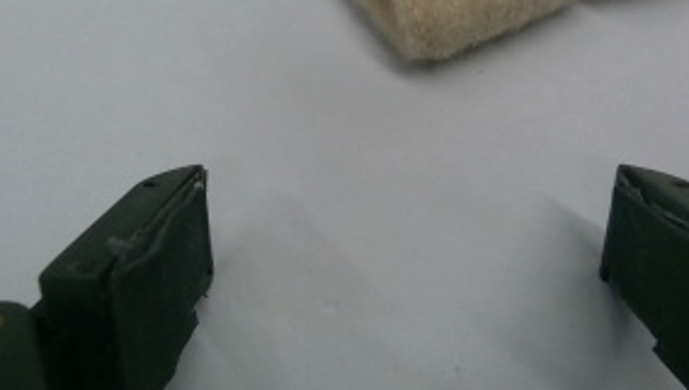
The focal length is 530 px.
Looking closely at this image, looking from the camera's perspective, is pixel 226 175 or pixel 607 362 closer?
pixel 607 362

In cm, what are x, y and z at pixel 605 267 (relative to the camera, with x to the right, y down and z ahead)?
(5.2, 1.4, 10.3)

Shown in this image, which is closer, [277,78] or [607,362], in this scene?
[607,362]

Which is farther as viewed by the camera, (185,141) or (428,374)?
(185,141)

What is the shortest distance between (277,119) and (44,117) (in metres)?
0.06

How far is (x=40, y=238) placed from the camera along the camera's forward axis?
0.367ft

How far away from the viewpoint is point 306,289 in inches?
4.13

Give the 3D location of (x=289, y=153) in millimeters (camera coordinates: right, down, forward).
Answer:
(-12, -9, 119)

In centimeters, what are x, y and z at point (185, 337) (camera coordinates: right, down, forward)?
(-2.4, 2.1, 8.1)

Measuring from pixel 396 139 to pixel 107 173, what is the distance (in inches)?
2.55

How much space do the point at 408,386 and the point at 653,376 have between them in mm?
45

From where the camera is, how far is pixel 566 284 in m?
0.10

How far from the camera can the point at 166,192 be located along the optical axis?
82mm

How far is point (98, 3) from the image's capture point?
0.14 m

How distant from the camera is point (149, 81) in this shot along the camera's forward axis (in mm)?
130

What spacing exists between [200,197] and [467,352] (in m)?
0.06

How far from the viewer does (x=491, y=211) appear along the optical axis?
11.1cm

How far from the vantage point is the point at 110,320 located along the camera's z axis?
0.06 metres

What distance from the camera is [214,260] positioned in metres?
0.11

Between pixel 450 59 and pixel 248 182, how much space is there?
5.8 cm
